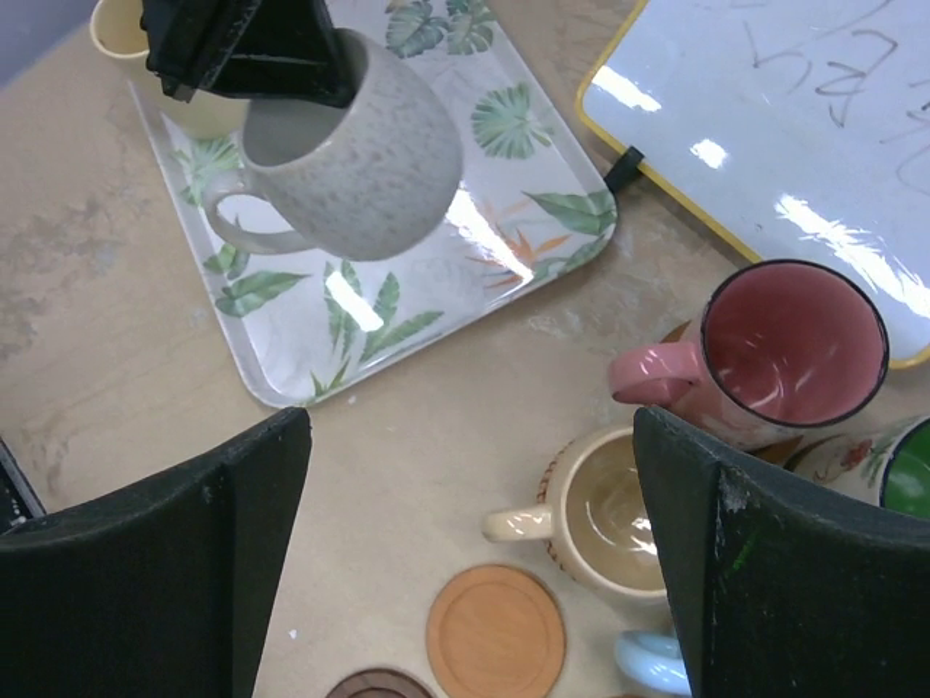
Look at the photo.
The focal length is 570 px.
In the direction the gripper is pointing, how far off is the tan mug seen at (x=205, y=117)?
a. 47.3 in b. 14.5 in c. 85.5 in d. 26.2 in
b. 14.5 in

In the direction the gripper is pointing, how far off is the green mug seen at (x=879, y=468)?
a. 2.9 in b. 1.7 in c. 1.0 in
b. 1.7 in

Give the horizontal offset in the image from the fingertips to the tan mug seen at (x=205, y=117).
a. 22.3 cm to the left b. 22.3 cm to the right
a. 22.3 cm to the left

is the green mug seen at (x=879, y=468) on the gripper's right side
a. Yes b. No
a. Yes

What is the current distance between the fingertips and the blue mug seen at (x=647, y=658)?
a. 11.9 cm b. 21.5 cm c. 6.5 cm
b. 21.5 cm

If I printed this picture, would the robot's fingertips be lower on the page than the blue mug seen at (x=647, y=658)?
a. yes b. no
b. no

